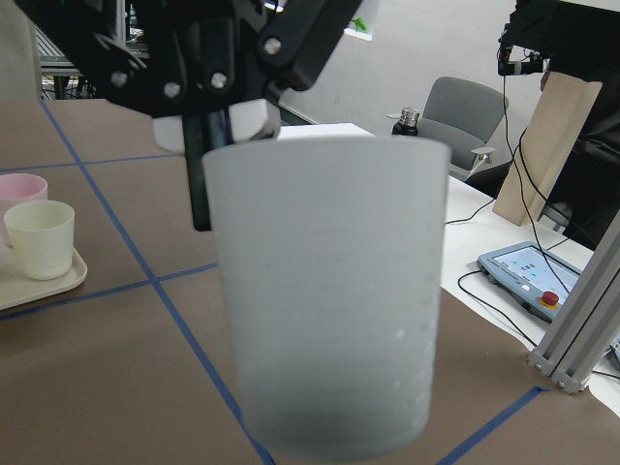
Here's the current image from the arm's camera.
The cup at [330, 311] nearer to the lens than the spot at pixel [576, 190]? Answer in JSON.
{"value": true}
The spot at pixel [400, 39] — depth? Use centimetres. Answer in JSON.
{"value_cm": 296.4}
is the spot at pixel [562, 377] closer than 90 centimetres to the camera
Answer in JSON.
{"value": true}
